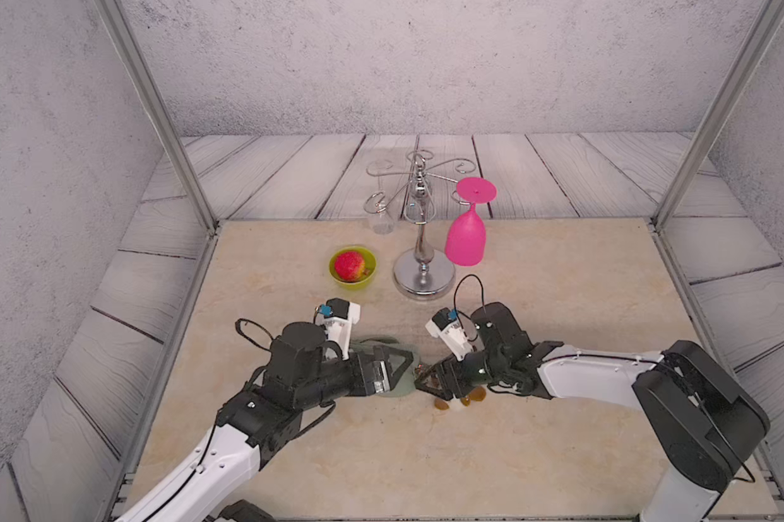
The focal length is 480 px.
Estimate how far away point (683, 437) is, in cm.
47.4
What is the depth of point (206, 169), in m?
1.152
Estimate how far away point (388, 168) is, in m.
0.944
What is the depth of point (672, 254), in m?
1.223
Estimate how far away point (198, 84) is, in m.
0.986
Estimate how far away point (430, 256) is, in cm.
106.6
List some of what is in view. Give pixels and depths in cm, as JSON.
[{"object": "clear hanging glass", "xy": [382, 217], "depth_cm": 106.3}, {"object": "pink wine glass", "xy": [466, 239], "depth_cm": 95.1}, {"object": "red apple", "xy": [348, 265], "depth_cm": 106.8}, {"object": "green bowl", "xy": [370, 261], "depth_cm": 109.9}, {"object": "silver glass holder stand", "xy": [423, 273], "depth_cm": 111.3}]
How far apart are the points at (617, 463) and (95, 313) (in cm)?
95.2
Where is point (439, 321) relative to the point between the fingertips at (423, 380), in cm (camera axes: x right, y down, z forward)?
2.7, -11.6, -4.8
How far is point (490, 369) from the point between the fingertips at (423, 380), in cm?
15.4
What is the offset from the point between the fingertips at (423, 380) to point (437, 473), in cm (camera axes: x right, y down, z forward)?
2.4, 15.2, -4.7
